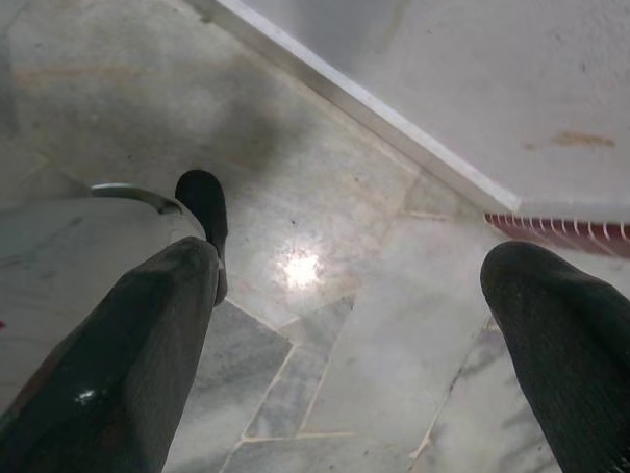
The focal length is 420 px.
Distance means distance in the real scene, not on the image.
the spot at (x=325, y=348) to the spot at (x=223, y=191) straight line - 29 centimetres
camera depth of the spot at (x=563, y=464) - 7 centimetres
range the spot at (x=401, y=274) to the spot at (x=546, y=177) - 27 centimetres
